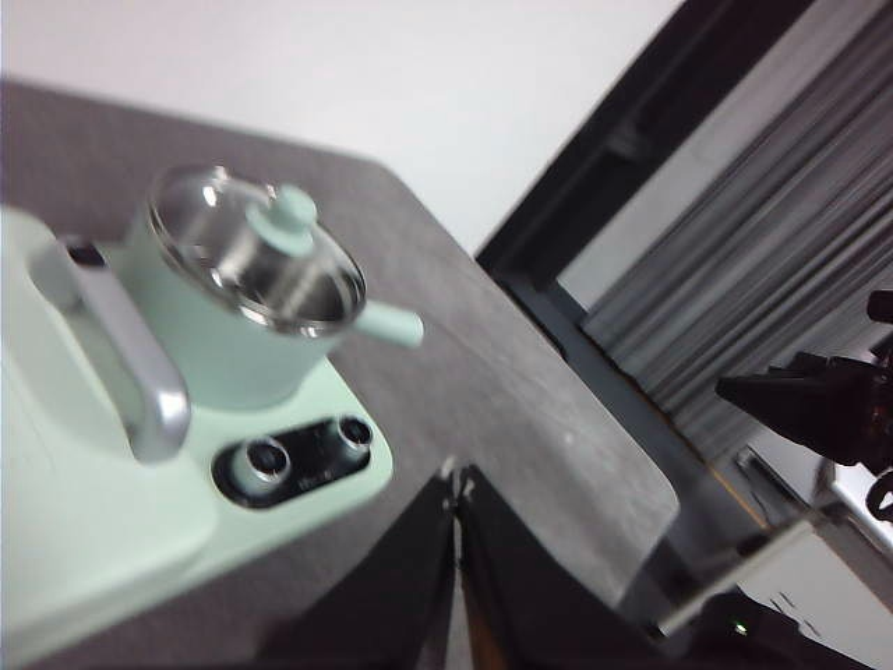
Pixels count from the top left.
**Under 5.4 inches from my fingertips to the lid seen at (249, 240)?
a. Yes b. No**
b.

**Which side of the fingers is the pot seen at (246, 292) on, and how far over?
a. right 5.2 inches b. left 5.2 inches**
b.

**Question for the scene: gripper goes 6 inches ahead in its facing direction — is the pot seen at (246, 292) still beyond it?
a. No b. Yes**
b.

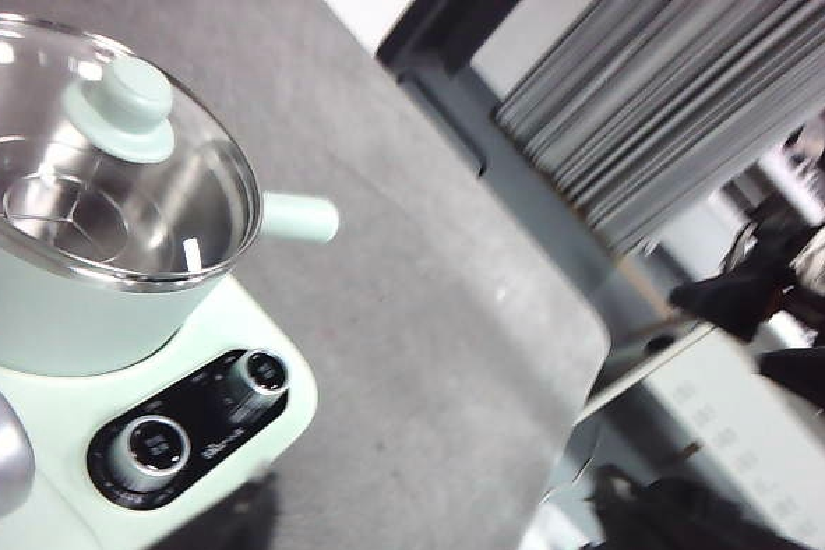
**Which side of the fingers is the lid seen at (137, 147) on, and how far over?
a. right 5.4 inches b. left 5.4 inches**
b.

**Question for the scene: gripper goes 4.3 inches ahead in its facing direction — is the lid seen at (137, 147) still beyond it?
a. Yes b. No**
a.

